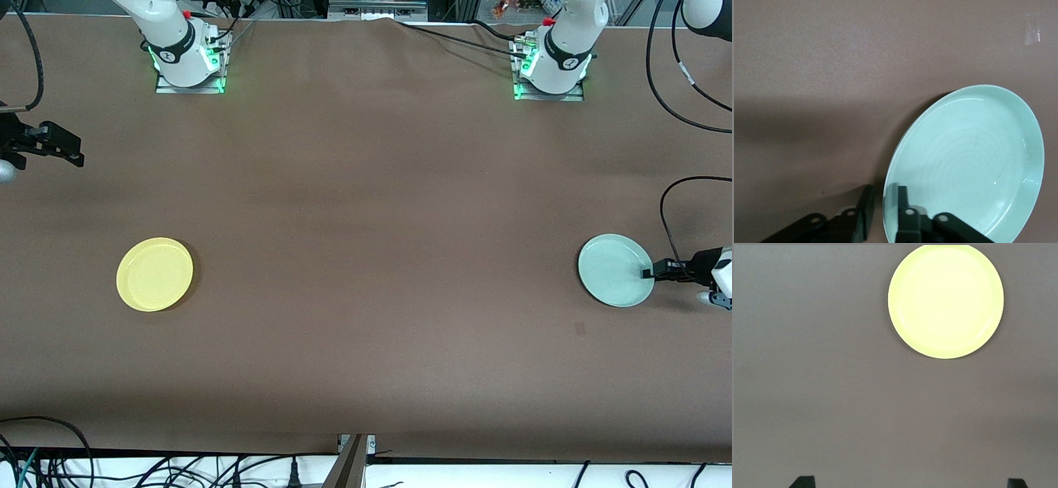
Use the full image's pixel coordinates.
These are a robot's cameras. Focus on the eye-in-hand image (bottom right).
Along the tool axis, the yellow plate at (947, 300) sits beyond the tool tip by 383 mm.
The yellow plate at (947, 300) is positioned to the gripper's right.
